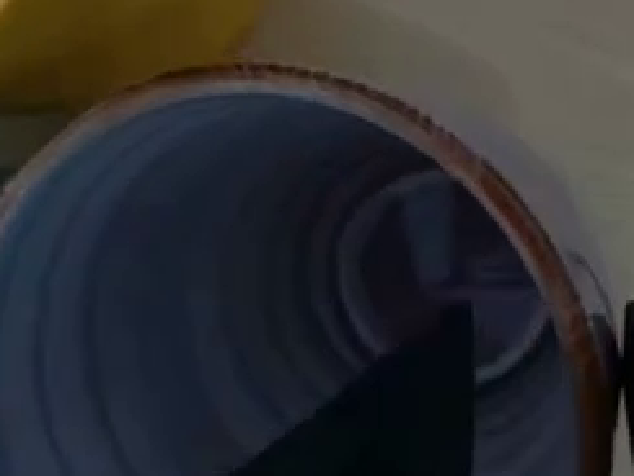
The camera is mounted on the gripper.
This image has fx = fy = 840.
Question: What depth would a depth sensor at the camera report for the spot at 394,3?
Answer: approximately 18.7 centimetres

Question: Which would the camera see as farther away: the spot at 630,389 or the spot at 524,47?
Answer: the spot at 524,47

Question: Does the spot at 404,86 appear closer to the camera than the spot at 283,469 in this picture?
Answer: no

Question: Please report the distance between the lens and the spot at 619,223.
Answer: approximately 17.8 centimetres

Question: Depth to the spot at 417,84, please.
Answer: approximately 18.6 centimetres

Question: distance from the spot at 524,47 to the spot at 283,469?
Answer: approximately 13.8 centimetres

